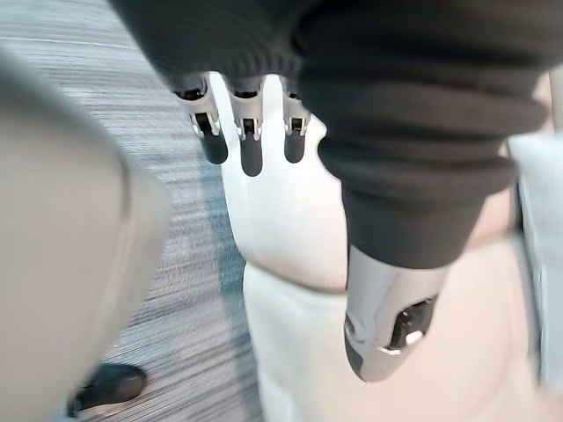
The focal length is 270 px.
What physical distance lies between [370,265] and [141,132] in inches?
23.40

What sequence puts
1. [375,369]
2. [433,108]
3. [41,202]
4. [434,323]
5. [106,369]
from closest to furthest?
[433,108] → [375,369] → [41,202] → [434,323] → [106,369]

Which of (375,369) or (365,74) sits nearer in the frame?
(365,74)

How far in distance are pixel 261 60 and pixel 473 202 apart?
5.3cm

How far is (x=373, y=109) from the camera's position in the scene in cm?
4.6

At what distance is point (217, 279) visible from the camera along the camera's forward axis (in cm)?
58.5

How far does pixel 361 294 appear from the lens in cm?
6.6

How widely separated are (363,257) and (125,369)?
0.614 meters

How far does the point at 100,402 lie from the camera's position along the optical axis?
1.579ft

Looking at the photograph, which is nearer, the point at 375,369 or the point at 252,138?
the point at 375,369

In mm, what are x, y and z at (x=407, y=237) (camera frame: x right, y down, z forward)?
(24, 4, 54)

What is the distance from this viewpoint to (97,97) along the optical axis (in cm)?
50.7

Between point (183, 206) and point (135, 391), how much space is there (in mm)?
368

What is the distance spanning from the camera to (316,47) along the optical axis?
0.048 m

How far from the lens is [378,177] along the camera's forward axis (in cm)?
5.1

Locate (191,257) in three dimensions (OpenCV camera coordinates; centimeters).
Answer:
(-20.6, 8.4, 56.3)

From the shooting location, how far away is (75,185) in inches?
6.43

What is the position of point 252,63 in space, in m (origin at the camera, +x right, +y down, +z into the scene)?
(-0.008, -0.035, 0.061)

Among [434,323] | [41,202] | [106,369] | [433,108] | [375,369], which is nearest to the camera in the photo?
[433,108]

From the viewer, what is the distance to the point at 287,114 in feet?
0.462

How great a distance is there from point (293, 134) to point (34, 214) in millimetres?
146

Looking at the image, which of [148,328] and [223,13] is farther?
[148,328]

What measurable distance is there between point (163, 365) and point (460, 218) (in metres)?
0.631
